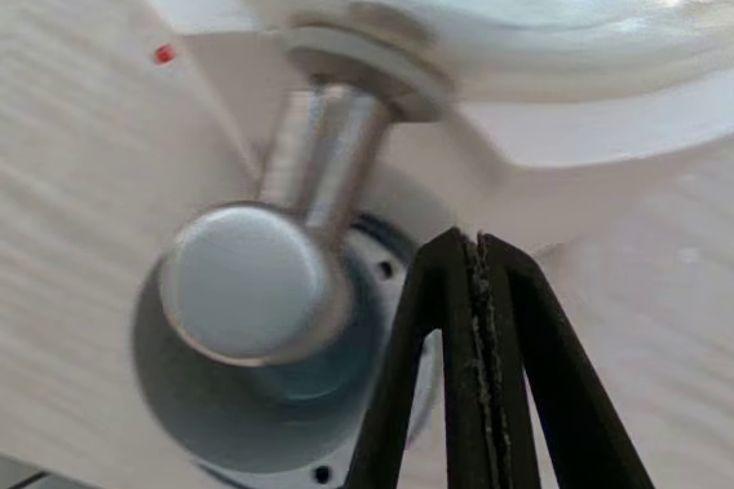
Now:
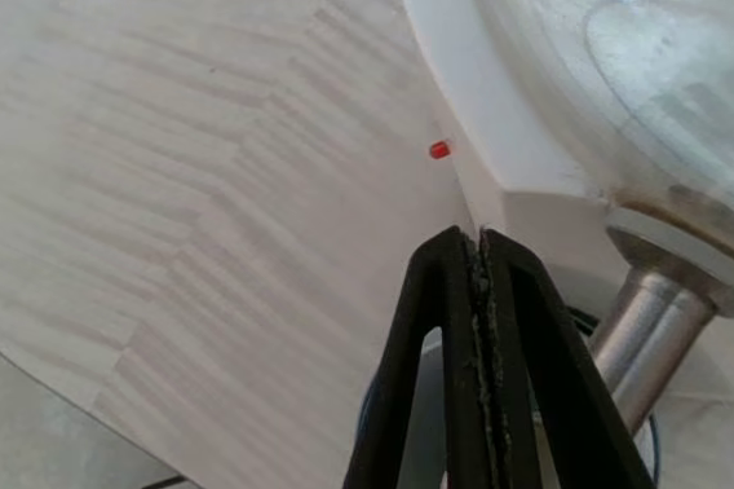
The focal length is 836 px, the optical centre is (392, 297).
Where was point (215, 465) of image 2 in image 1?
[19, 432]
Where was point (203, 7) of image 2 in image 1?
out of view
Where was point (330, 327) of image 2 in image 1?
[112, 273]
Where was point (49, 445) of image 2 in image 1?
out of view
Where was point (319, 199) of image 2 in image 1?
[78, 148]
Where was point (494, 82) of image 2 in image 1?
out of view
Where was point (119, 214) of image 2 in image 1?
out of view
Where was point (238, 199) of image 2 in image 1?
out of view
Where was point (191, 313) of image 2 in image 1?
out of view
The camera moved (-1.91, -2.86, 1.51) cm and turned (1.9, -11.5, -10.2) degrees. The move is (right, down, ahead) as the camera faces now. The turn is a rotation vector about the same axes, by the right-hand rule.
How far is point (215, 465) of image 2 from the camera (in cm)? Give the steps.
Match in image 1: (19, 432)
Lens distortion: small
With the camera's turn undone = (19, 432) rotated by (-1.9, 11.5, 10.2) degrees = (185, 401)
Disparity in y = 401 − 465 = -64 px
Pixels from centre = 401 − 297 = 104 px
Depth = (focal length × move down − pixels from centre × move ahead) / disparity = (836 × (-2.86) − 104 × 1.51) / (-64) = (-2390.96 − 157.04) / (-64) = -2548 / (-64) = 39.8 cm
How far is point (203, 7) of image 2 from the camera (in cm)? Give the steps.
Match in image 1: out of view, so can't triangulate
Estimated depth ≈ 42.0 cm
